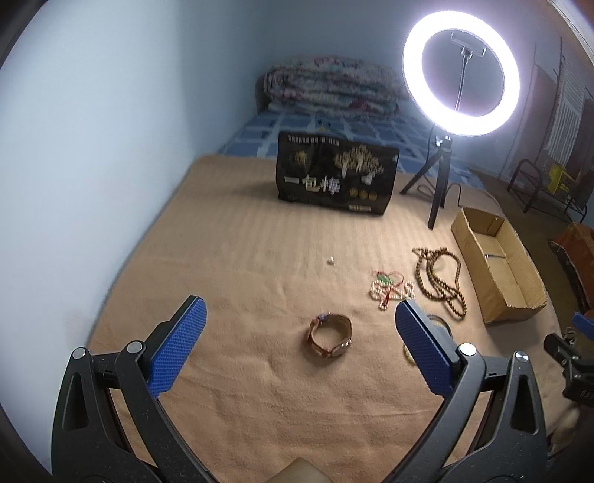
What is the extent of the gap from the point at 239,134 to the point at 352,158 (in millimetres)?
587

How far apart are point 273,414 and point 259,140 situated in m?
0.80

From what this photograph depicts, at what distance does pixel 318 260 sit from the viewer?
1.215ft

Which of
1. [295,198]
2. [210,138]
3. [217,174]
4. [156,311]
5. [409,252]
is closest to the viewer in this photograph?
[156,311]

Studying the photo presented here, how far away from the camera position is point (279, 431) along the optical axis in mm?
187

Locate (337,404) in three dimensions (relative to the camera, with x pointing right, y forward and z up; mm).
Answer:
(46, 213, -200)

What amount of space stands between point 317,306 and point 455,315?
0.23 metres

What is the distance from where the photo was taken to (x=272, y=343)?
268 millimetres

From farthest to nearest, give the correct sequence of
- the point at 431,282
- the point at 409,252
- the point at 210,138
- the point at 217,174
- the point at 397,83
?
the point at 397,83 → the point at 210,138 → the point at 217,174 → the point at 409,252 → the point at 431,282

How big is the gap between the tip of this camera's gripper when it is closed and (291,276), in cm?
21.6

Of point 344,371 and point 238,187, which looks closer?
point 344,371

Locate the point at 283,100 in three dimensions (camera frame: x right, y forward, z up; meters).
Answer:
(-0.072, 1.004, 0.671)

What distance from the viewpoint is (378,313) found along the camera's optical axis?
0.30 metres

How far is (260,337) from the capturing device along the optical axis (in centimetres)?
27.1

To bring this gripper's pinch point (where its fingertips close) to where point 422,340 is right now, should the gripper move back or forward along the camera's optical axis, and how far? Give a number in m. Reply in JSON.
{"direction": "back", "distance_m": 0.054}

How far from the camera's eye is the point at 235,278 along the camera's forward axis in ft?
1.10

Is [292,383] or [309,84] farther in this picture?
[309,84]

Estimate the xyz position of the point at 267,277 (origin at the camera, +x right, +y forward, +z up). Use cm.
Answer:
(-4.7, 34.1, -6.4)

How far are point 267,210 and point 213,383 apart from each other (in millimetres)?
329

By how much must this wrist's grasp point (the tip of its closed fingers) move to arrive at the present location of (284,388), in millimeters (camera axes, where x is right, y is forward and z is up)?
(-16, 96, -147)

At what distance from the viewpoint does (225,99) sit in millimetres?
680

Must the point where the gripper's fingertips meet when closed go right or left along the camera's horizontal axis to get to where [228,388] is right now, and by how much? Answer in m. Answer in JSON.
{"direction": "left", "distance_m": 0.084}

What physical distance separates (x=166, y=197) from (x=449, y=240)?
25.54 inches

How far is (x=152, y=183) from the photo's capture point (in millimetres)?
408

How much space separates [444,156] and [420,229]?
0.553 feet

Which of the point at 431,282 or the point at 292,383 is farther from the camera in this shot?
the point at 431,282

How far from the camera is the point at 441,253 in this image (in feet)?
1.27
